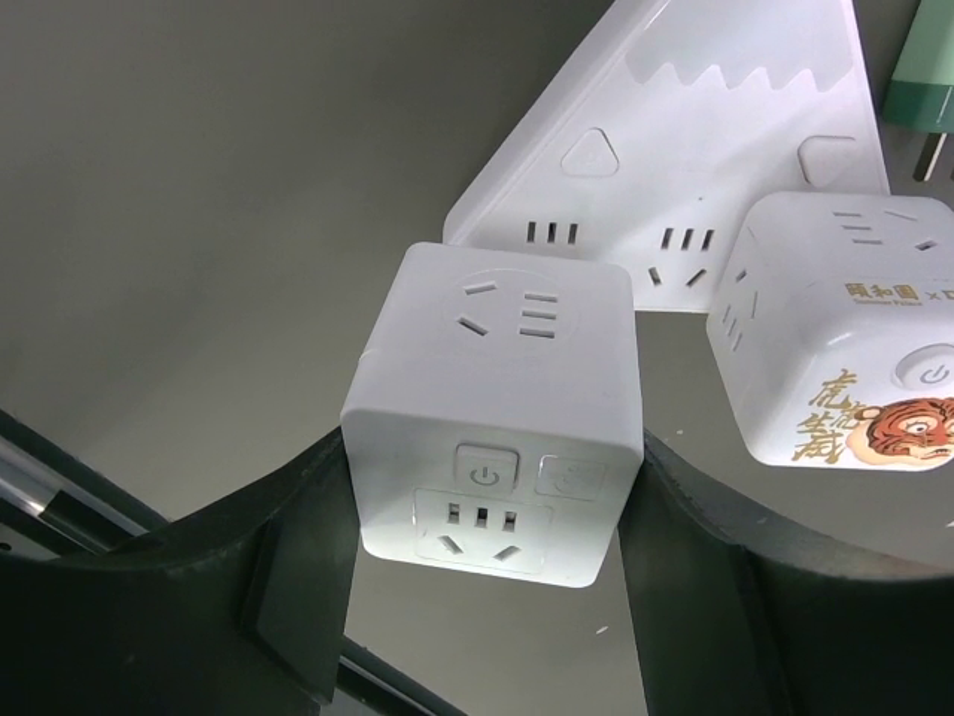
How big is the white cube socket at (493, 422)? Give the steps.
Real size ≈ 7.9 cm
Edges: (472, 572), (518, 253)
Apparent size = √((518 − 472)² + (572 − 253)²) = 322 px
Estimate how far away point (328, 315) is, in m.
0.233
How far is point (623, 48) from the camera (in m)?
0.144
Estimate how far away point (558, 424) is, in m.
0.110
